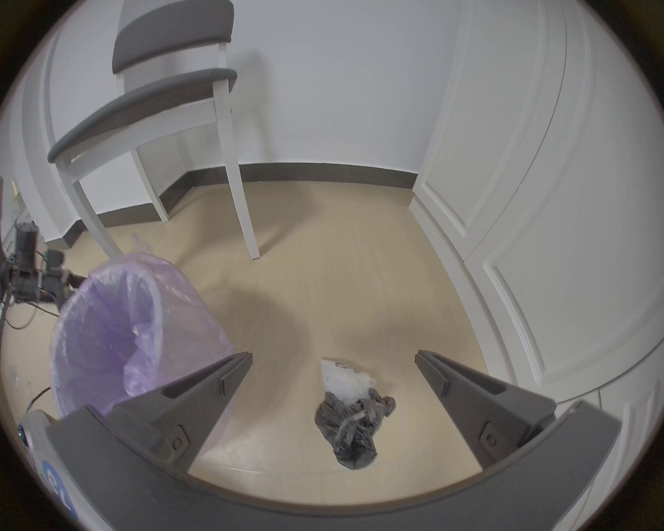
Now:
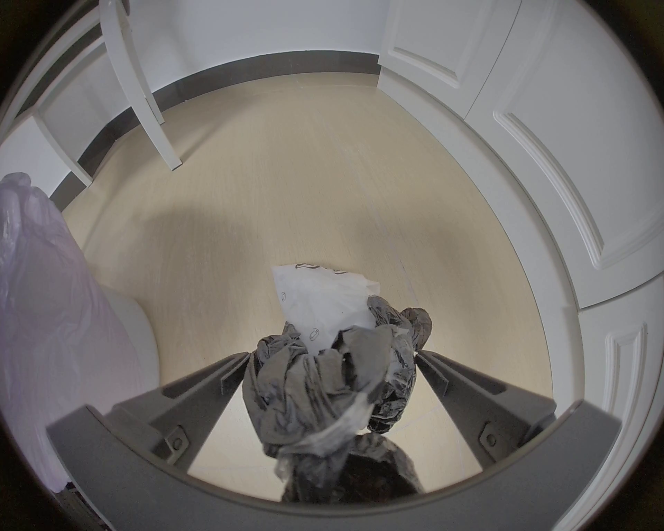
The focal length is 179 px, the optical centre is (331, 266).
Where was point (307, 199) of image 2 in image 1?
[345, 317]
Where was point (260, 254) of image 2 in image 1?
[312, 347]
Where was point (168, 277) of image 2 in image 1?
[247, 344]
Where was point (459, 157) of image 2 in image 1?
[457, 286]
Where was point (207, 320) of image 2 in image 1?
[272, 379]
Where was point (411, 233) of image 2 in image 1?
[404, 349]
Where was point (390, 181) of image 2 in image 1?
[400, 309]
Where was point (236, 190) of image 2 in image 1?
[300, 297]
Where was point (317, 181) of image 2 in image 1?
[353, 304]
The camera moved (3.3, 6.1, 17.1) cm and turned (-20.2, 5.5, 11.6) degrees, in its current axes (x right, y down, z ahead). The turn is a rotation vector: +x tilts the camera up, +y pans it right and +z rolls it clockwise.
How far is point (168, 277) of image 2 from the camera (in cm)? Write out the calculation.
Match in image 1: (247, 344)
Lens distortion: too large to triangulate
Depth ≈ 18.8 cm
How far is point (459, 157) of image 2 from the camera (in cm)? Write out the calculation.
Match in image 1: (457, 286)
Lens distortion: too large to triangulate
Depth ≈ 30.2 cm
